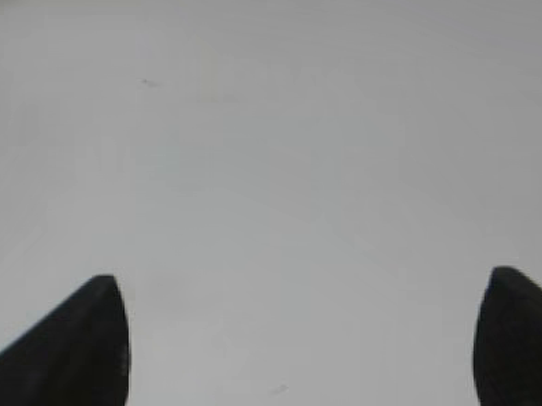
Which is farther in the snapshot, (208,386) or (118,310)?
(208,386)

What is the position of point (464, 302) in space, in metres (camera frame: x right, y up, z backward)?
(0.101, -0.052, -0.347)

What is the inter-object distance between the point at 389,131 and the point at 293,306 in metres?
0.135

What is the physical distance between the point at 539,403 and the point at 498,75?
38.5cm

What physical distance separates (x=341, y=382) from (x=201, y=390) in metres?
0.067

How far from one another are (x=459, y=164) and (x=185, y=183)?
16.4 cm

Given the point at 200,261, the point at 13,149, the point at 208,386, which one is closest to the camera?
the point at 208,386

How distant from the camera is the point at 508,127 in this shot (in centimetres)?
41.6

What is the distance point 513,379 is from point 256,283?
0.842 feet

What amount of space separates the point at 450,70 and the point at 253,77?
0.438 feet

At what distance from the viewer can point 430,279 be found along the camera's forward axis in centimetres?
35.6

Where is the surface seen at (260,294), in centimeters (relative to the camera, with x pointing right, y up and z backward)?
(-0.5, -4.8, -35.3)

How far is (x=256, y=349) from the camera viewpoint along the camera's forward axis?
13.21 inches

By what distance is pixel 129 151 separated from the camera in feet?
1.347

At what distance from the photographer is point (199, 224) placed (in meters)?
0.379

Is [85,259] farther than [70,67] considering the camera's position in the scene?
No

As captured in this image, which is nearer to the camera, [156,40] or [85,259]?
[85,259]

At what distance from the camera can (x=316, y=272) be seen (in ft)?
1.179

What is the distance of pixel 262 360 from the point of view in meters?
0.332

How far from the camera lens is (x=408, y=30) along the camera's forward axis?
47.1 cm

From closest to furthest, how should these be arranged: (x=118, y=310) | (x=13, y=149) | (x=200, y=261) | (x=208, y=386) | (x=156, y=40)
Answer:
(x=118, y=310) → (x=208, y=386) → (x=200, y=261) → (x=13, y=149) → (x=156, y=40)

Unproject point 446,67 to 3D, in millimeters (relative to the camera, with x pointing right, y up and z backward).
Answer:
(120, 92, -449)

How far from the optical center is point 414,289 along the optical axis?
1.157ft
